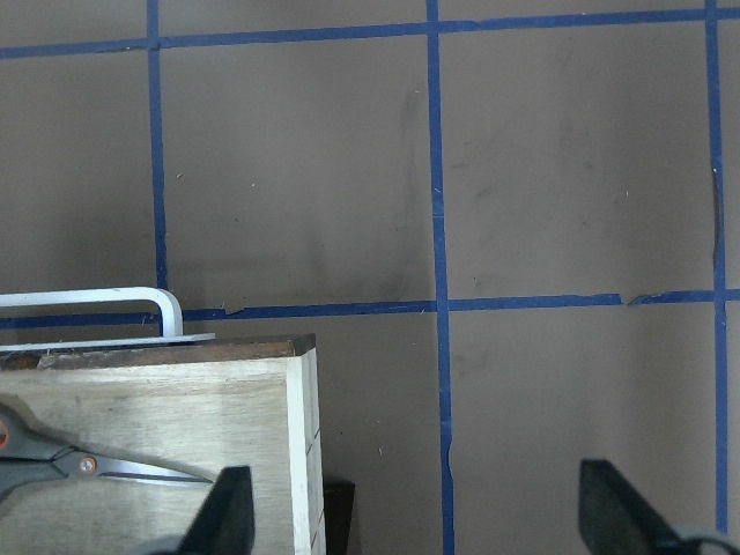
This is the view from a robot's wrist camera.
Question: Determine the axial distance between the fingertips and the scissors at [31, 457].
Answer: 17.4 centimeters

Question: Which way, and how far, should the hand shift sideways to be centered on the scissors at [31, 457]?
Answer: 23.3 centimeters left

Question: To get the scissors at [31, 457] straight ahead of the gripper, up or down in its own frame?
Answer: down

